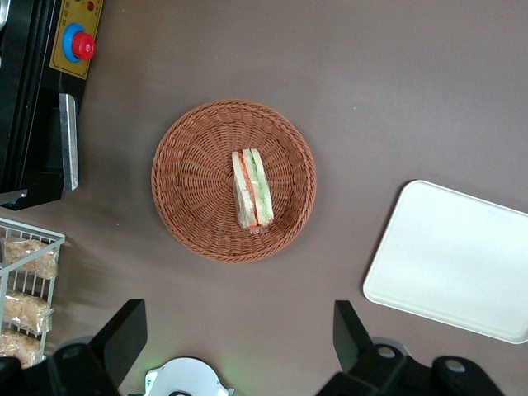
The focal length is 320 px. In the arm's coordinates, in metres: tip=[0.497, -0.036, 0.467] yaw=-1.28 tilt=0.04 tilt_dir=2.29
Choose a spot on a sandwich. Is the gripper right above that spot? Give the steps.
Sandwich: pixel (252, 189)
Where the gripper would land: (265, 193)
Offset right in the image ~ -0.023 m
Offset up in the image ~ 0.007 m
Image right, in the arm's axes = (cos(yaw), sin(yaw)) = (cos(-1.28), sin(-1.28)) = (0.287, -0.958)
Image up, in the arm's axes = (-sin(yaw), cos(yaw)) = (0.958, 0.287)
Move = offset right * image right + offset up * image up = -0.023 * (0.287, -0.958) + 0.007 * (0.958, 0.287) = (0.000, 0.024) m
New position = tip + move = (0.497, -0.036) + (0.000, 0.024) = (0.497, -0.012) m
Length of the move = sqrt(0.000**2 + 0.024**2) = 0.024 m
Lined up (within 0.02 m)? 0.024 >= 0.02, so no
